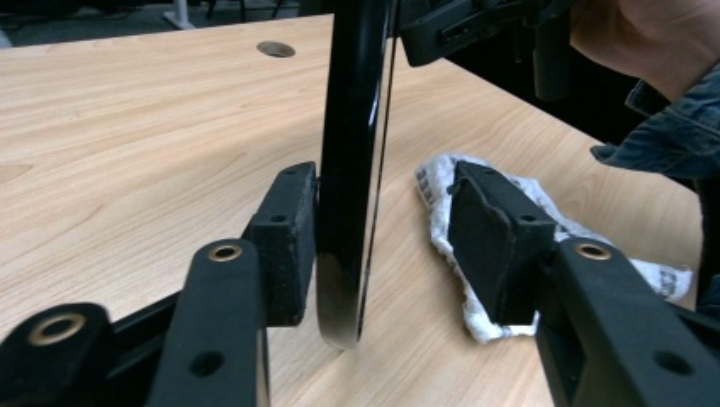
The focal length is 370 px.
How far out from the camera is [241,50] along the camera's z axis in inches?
18.15

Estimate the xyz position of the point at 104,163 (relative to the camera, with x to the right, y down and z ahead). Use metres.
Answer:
(-0.191, -0.030, 0.273)

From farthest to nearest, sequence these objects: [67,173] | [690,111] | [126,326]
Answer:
[67,173]
[690,111]
[126,326]

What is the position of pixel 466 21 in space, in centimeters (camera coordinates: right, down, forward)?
(5.9, -10.1, 20.2)

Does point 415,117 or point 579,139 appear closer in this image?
point 415,117

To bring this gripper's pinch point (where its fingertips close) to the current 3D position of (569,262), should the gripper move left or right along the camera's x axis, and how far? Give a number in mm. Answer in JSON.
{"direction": "right", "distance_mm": 34}

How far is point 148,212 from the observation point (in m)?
0.251

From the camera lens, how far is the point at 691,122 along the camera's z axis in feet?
0.735

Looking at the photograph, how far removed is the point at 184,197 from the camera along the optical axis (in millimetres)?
268

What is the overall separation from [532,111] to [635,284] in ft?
1.717

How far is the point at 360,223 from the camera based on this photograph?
0.335ft

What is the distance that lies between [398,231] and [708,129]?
0.670ft

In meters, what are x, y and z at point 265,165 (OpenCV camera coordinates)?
(-0.080, -0.033, 0.313)

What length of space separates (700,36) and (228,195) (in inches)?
12.32

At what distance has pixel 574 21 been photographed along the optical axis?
9.65 inches

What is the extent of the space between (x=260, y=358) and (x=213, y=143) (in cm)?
29.5

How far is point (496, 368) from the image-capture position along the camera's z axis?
22.5cm

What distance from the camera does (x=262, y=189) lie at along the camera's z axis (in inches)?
11.46

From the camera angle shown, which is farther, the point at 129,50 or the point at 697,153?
the point at 129,50

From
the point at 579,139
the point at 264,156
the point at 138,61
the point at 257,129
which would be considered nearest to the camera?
the point at 264,156

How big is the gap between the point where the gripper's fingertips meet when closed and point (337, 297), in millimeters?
35

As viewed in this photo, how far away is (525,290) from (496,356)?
17.5cm

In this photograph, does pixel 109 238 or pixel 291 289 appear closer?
pixel 291 289

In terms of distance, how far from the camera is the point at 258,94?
15.48 inches

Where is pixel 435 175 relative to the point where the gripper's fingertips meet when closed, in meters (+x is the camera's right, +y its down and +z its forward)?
(0.057, -0.018, 0.190)

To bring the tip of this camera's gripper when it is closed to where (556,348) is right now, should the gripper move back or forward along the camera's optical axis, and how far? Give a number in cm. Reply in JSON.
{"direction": "back", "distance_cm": 3.8}

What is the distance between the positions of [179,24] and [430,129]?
1.996 metres
